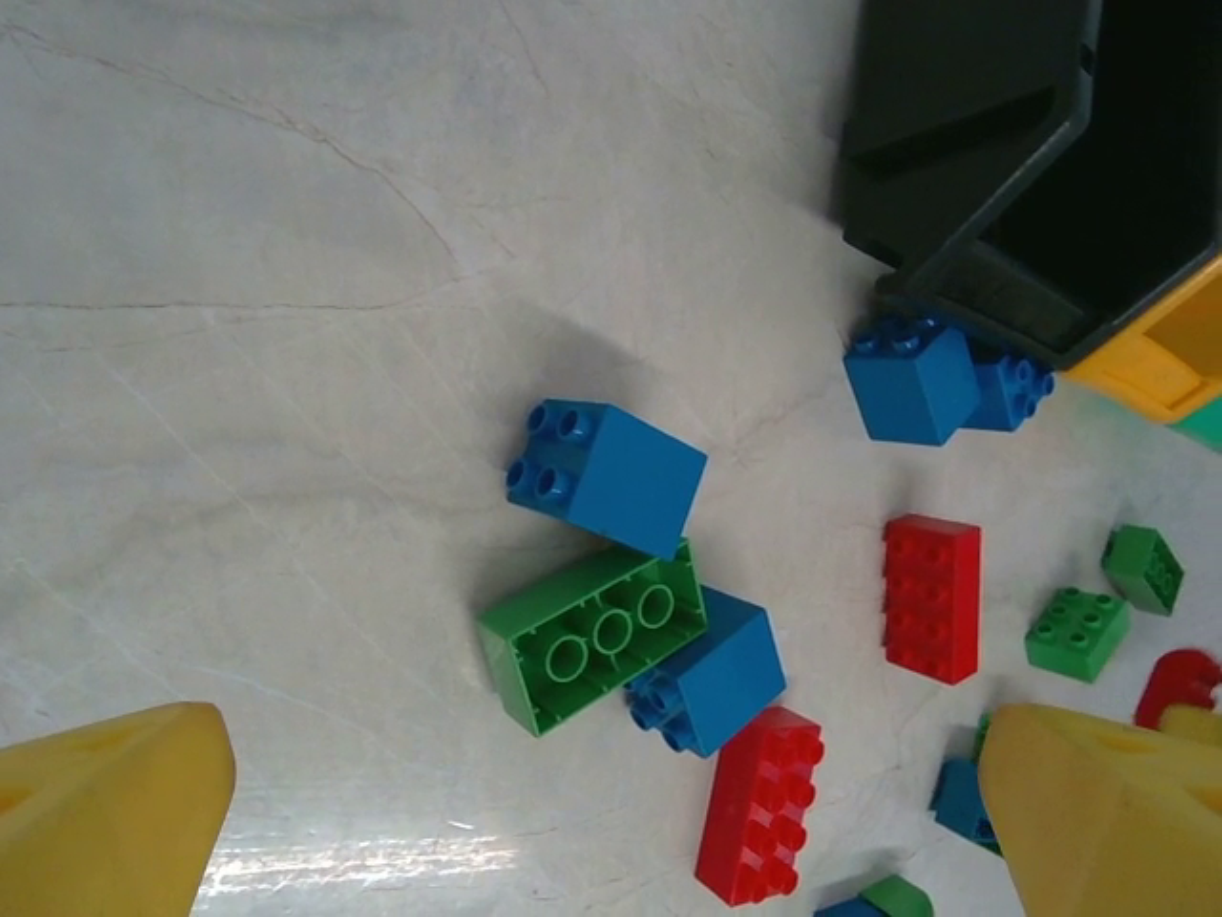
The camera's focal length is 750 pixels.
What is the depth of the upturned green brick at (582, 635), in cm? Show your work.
Physical size ≈ 6.6 cm
Endpoints: (496, 681), (695, 577)
Apparent size = sqrt((695 - 496)^2 + (681 - 577)^2) = 225 px
Depth = focal length * physical size / apparent size = 750 * 6.6 / 225 = 22.0 cm
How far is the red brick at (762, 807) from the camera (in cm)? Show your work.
Physical size ≈ 3.6 cm
Endpoints: (711, 797), (804, 816)
Apparent size = sqrt((804 - 711)^2 + (816 - 797)^2) = 95 px
Depth = focal length * physical size / apparent size = 750 * 3.6 / 95 = 28.4 cm
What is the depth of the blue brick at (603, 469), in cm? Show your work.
Physical size ≈ 5.0 cm
Endpoints: (525, 440), (691, 503)
Apparent size = sqrt((691 - 525)^2 + (503 - 440)^2) = 178 px
Depth = focal length * physical size / apparent size = 750 * 5.0 / 178 = 21.1 cm
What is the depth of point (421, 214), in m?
0.19
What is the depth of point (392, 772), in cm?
20.1
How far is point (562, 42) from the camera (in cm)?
20.6
